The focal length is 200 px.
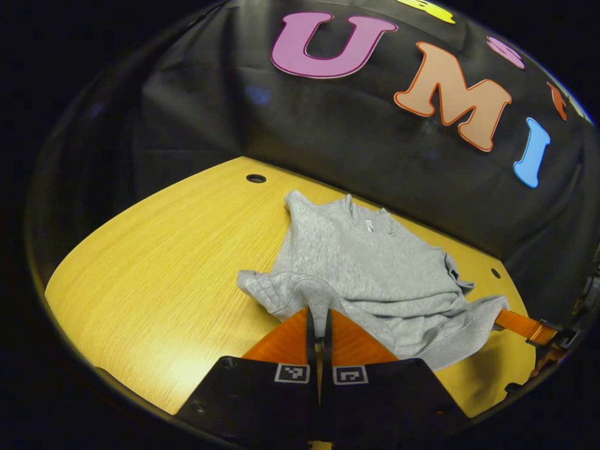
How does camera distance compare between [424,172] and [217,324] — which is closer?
[217,324]

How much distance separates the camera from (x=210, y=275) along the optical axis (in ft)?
0.746

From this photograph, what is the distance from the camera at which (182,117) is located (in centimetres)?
46.4

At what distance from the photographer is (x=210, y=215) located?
32.3 cm

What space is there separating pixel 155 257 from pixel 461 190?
68.5cm

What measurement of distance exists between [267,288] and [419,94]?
0.546 m

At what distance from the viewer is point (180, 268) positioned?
221mm

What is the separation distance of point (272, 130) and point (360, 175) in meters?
0.283

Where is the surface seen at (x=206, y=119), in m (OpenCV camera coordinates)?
(-0.299, -0.367, 0.488)

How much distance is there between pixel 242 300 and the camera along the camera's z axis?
8.30 inches

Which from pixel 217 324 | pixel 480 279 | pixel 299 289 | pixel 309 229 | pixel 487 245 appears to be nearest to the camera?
pixel 299 289

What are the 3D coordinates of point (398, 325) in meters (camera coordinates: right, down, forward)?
(0.121, 0.145, 0.200)

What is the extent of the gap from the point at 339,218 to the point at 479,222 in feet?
1.551

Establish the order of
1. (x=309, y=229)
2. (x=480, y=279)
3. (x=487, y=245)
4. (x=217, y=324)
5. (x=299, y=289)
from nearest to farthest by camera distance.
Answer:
(x=299, y=289)
(x=217, y=324)
(x=309, y=229)
(x=480, y=279)
(x=487, y=245)

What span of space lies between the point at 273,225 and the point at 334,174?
268 mm

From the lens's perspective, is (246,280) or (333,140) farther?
(333,140)

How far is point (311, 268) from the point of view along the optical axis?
0.230 metres

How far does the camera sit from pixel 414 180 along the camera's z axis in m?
0.448

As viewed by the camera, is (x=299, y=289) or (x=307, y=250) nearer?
(x=299, y=289)

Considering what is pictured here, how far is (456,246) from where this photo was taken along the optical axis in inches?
18.38

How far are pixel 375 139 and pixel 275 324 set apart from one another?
1.578 feet

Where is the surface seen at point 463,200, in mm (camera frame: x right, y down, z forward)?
(454, -81, 420)

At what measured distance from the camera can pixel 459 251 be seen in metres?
0.447
